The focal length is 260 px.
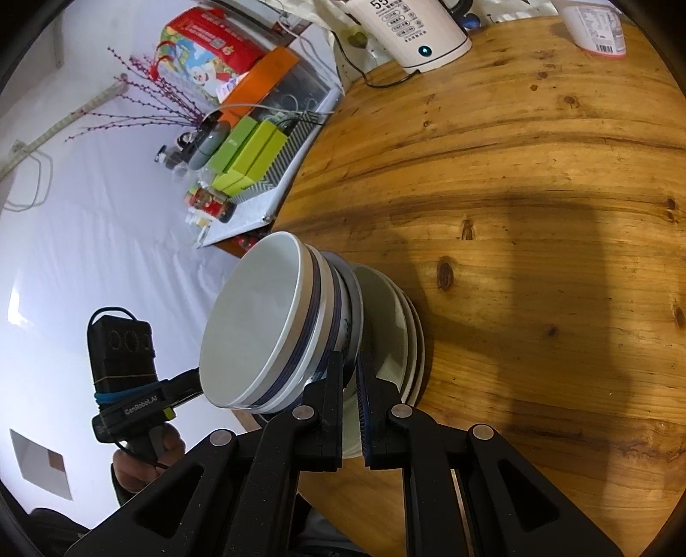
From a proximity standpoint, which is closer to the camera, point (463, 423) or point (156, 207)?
point (463, 423)

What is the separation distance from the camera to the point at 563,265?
0.117m

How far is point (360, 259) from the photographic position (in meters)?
0.246

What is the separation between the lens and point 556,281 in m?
0.118

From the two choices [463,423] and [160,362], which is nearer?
[463,423]

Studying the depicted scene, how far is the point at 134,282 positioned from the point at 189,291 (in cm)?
26.7

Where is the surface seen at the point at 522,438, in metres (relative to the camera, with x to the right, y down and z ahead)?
(0.098, 0.080, 0.101)

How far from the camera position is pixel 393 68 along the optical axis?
39.4 cm

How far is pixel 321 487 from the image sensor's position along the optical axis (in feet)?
0.576

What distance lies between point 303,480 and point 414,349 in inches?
6.38

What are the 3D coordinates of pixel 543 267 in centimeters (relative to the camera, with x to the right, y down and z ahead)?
(12.3, -1.4, 12.6)

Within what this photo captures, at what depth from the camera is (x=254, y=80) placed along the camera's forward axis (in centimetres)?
45.8

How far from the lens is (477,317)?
14.9cm

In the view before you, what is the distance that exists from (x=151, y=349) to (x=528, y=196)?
37.8cm

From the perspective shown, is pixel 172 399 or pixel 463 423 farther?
pixel 172 399

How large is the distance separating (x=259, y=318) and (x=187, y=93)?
0.980 meters

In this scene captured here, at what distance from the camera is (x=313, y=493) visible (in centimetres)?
17.7

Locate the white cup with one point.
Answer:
[593, 25]
